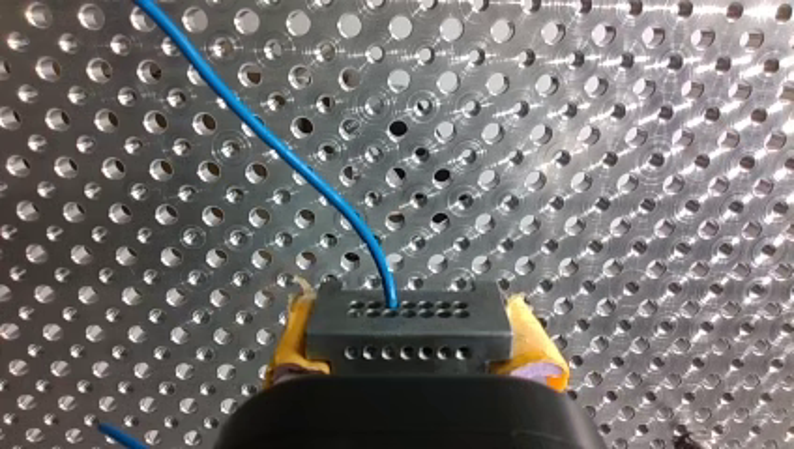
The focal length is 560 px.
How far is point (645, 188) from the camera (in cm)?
24.7
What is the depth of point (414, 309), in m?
0.118
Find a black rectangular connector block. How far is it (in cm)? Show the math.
Position in the image: (442, 335)
Endpoints: (308, 328), (510, 328)
Apparent size = 510 - 308 = 202 px
Real size ~ 4.0 cm
Distance from the camera = focal length * real size / apparent size = 560 * 4.0 / 202 = 11.1 cm
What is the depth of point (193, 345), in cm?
27.2
